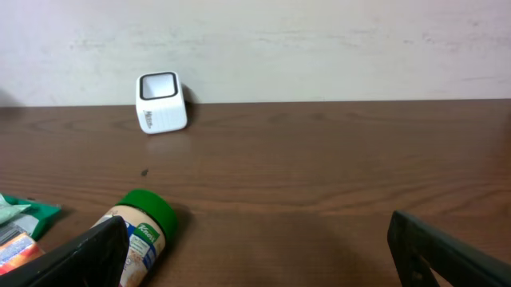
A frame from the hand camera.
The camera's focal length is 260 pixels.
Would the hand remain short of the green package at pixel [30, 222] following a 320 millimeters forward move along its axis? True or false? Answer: False.
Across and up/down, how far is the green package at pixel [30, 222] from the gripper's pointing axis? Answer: Left by 260 millimeters, then down by 137 millimeters.
